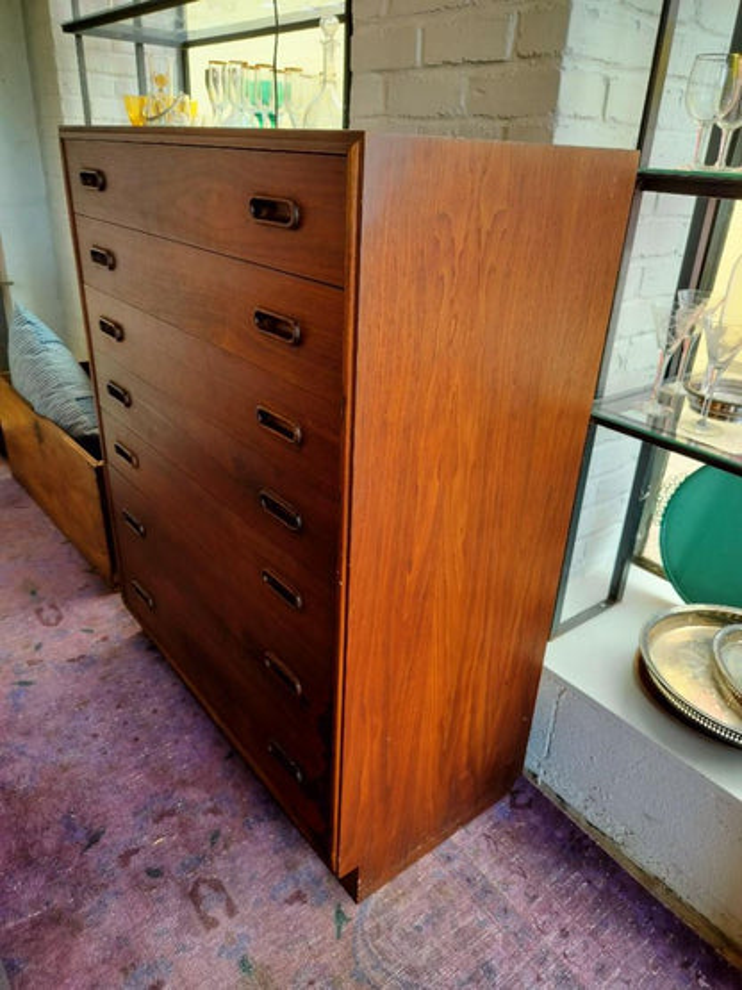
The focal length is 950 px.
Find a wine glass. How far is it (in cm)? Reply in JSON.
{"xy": [705, 97], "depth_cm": 149.8}
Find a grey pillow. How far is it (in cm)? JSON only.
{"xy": [50, 375], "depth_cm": 263.0}
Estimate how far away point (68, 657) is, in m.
2.276
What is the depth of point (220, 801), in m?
1.897
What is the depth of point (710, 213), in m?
1.720
